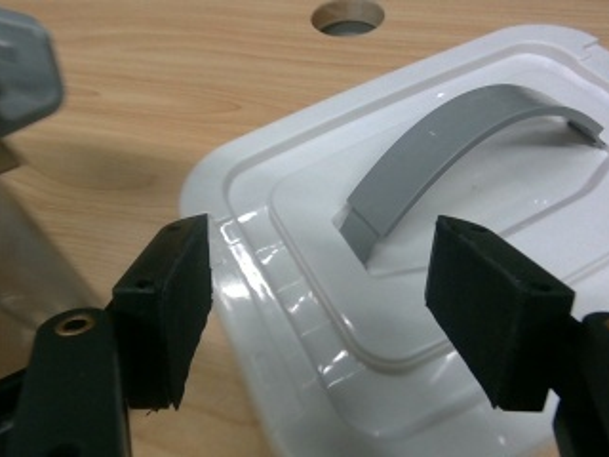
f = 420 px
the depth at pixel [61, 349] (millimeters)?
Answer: 60
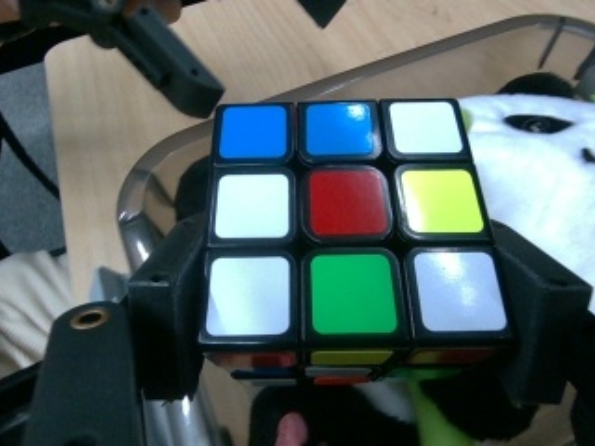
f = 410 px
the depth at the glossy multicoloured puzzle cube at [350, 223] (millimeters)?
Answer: 85
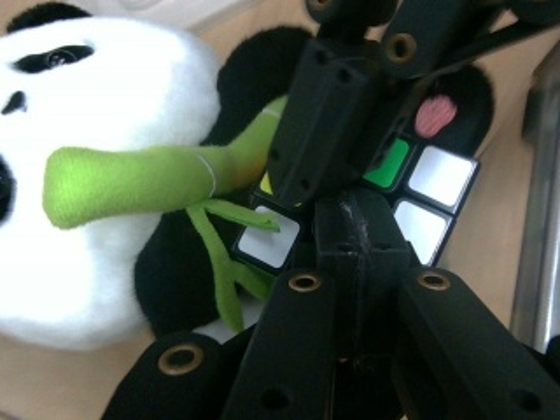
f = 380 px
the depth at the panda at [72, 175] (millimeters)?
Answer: 83
